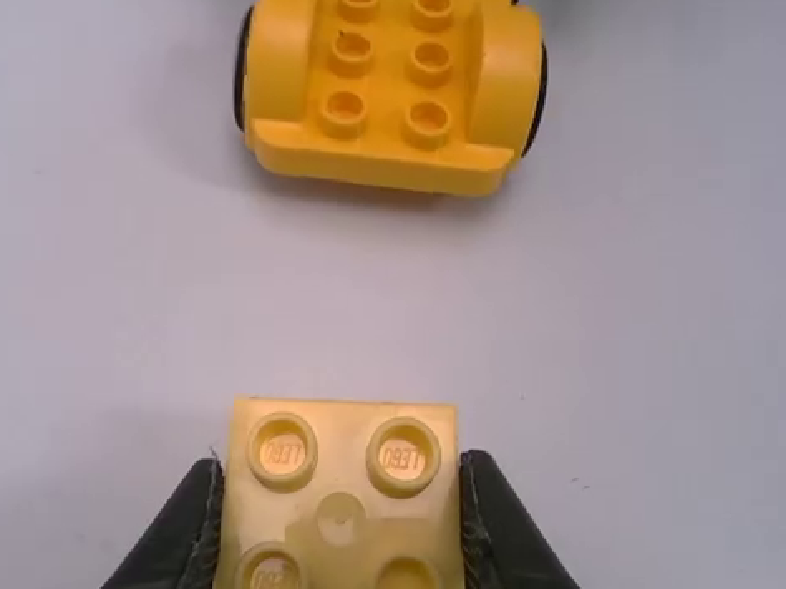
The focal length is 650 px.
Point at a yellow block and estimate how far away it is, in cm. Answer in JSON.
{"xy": [294, 571], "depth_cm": 6.3}
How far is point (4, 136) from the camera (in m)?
0.146
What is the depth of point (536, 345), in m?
0.128
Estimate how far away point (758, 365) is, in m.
0.127
